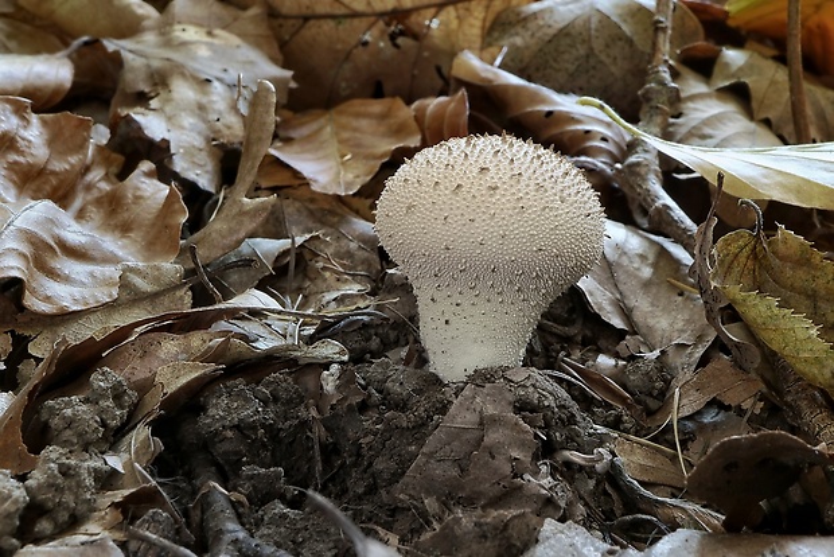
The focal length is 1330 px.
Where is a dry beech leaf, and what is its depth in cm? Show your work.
Location: (188, 94)
Opposite edges: (115, 119), (289, 71)
Size in pixels = √((289 − 115)² + (119 − 71)²) = 180 px
Real size ≈ 5.0 cm
Depth = focal length × real size / size in pixels = 1330 × 5.0 / 180 = 36.9 cm
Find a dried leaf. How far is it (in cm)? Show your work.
Location: (236, 198)
Opposite edges: (213, 260), (275, 90)
Size in pixels = √((275 − 213)² + (260 − 90)²) = 181 px
Real size ≈ 4.4 cm
Depth = focal length × real size / size in pixels = 1330 × 4.4 / 181 = 32.3 cm
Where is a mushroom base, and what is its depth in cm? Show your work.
Location: (475, 332)
Opposite edges: (421, 337), (534, 327)
Size in pixels = √((534 − 421)² + (337 − 327)²) = 113 px
Real size ≈ 2.4 cm
Depth = focal length × real size / size in pixels = 1330 × 2.4 / 113 = 28.2 cm
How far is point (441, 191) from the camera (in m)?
0.263
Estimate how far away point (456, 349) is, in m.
0.279
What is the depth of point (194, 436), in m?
0.260
